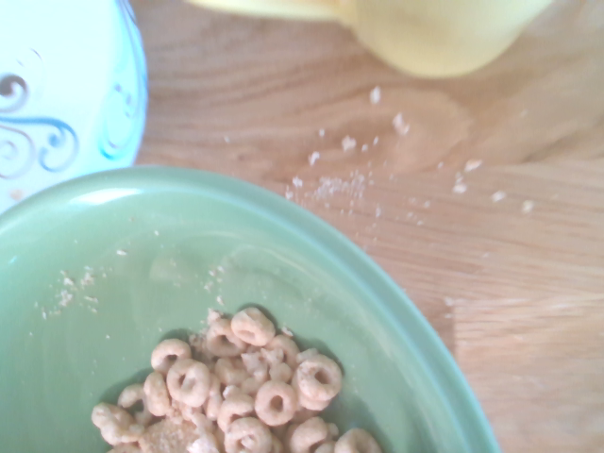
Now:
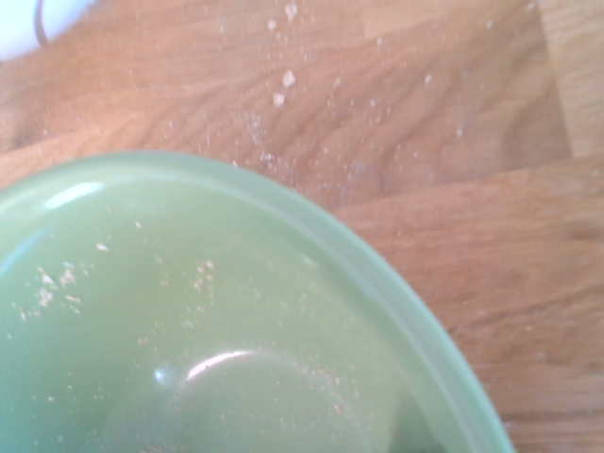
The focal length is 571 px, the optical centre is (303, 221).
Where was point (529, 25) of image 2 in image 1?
[444, 330]
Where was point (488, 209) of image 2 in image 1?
out of view
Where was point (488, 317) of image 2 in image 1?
out of view
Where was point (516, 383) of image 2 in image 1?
out of view
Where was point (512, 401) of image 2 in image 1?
out of view
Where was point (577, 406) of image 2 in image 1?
out of view
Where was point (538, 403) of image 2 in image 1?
out of view
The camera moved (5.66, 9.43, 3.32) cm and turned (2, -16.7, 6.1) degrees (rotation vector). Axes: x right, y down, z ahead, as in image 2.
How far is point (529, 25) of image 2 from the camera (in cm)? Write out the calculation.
In image 1: (444, 330)
Lens distortion: small
With the camera's turn undone = (444, 330) rotated by (-2, 16.7, -6.1) degrees = (656, 339)
Disparity in y = 339 − 25 = 314 px
Pixels from centre = 339 − 221 = 118 px
Depth = (focal length × move down − pixels from centre × move ahead) ÷ disparity = (571 × 9.43 − 118 × 3.32) ÷ 314 = (5384.53 − 391.76) ÷ 314 = 4992.77 ÷ 314 = 15.9 cm
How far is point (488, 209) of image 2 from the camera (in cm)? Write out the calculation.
In image 1: out of view, so can't triangulate
Depth by eye ≈ 15.8 cm
